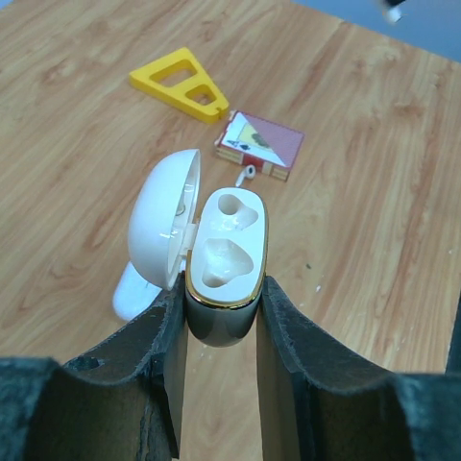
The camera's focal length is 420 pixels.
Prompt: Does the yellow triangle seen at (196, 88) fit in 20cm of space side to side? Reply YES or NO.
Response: YES.

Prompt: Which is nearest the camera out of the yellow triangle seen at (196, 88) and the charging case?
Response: The charging case.

